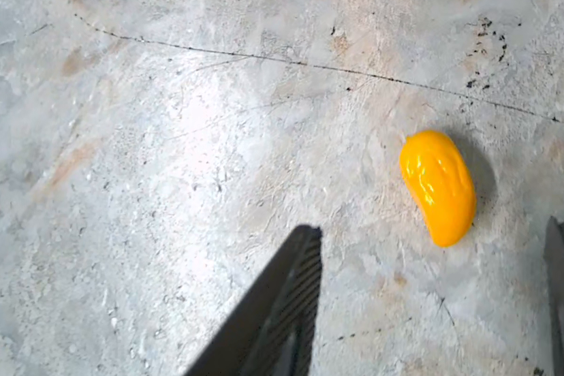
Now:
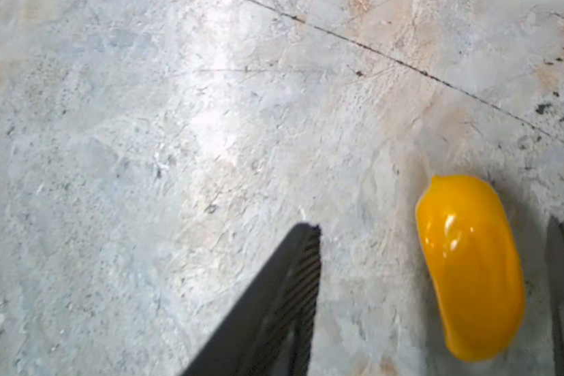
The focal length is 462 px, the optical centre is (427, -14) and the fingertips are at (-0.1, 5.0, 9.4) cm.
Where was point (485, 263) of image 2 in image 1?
[445, 174]
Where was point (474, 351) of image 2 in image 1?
[449, 237]
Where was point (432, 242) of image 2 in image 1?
[411, 172]
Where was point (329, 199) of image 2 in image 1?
[341, 176]
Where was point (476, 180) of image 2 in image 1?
[435, 133]
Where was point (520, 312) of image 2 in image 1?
[473, 202]
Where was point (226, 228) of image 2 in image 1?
[273, 213]
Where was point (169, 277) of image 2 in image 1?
[237, 258]
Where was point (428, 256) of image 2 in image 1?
[412, 191]
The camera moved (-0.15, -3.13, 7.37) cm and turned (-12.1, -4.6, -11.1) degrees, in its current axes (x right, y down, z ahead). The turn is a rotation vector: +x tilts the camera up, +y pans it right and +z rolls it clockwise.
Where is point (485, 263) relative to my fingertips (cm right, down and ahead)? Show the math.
Same point in image 1: (445, 174)
Lens distortion: small
With the camera's turn undone = (445, 174) rotated by (12.1, 4.6, 11.1) degrees = (455, 72)
Parallax in y = 72 − 263 = -191 px
Pixels from centre = 72 − (-14) = 86 px
Depth = (focal length × move down − pixels from centre × move ahead) ÷ parallax = (462 × (-3.13) − 86 × 7.37) ÷ (-191) = (-1446.06 − 633.82) ÷ (-191) = -2079.88 ÷ (-191) = 10.9 cm
Right of the camera ≈ 1.3 cm
Down from the camera ≈ 6.1 cm
From the fingertips = (right, down, depth) − fingertips = (1.3, 6.1, 10.9) − (-0.1, 5.0, 9.4) = (1.4, 1.1, 1.5) cm
Between the fingers? maybe
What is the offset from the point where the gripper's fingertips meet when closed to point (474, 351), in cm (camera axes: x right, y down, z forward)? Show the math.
Same point in image 1: (449, 237)
Lens distortion: small
With the camera's turn undone = (449, 237) rotated by (12.1, 4.6, 11.1) degrees = (447, 126)
Parallax in y = 126 − 351 = -225 px
Pixels from centre = 126 − (-14) = 140 px
Depth = (focal length × move down − pixels from centre × move ahead) ÷ parallax = (462 × (-3.13) − 140 × 7.37) ÷ (-225) = (-1446.06 − 1031.8) ÷ (-225) = -2477.86 ÷ (-225) = 11.0 cm
Right of the camera ≈ 1.1 cm
Down from the camera ≈ 8.2 cm
From the fingertips = (right, down, depth) − fingertips = (1.1, 8.2, 11.0) − (-0.1, 5.0, 9.4) = (1.2, 3.2, 1.6) cm
Between the fingers? no
